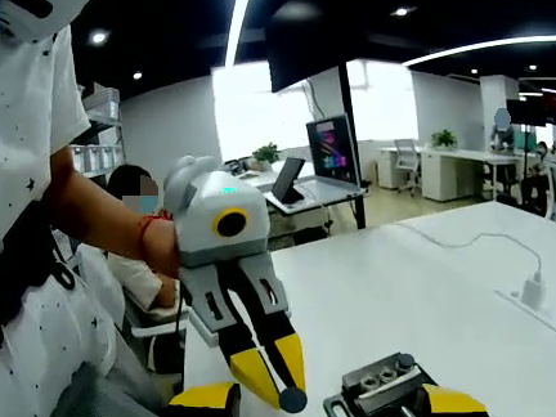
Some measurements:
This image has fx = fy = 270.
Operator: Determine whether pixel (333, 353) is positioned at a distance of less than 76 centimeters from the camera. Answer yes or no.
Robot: yes
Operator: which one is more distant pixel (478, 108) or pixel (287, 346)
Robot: I think pixel (478, 108).
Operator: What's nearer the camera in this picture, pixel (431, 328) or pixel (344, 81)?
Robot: Pixel (431, 328), it seems.
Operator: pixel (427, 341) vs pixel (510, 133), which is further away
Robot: Pixel (510, 133) sits farther back.
